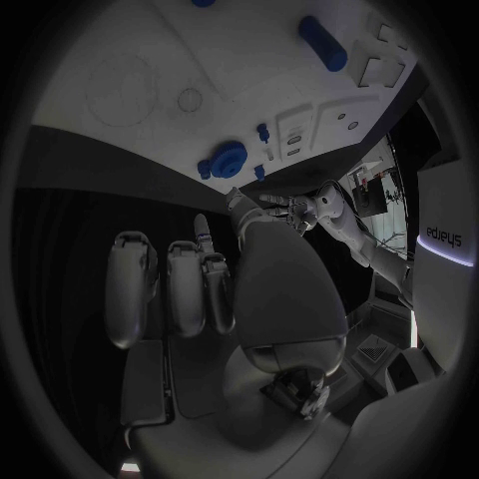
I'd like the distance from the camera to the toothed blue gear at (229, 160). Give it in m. Close to 0.189 m.
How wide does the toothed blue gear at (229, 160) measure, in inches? Something like 2.4 in.
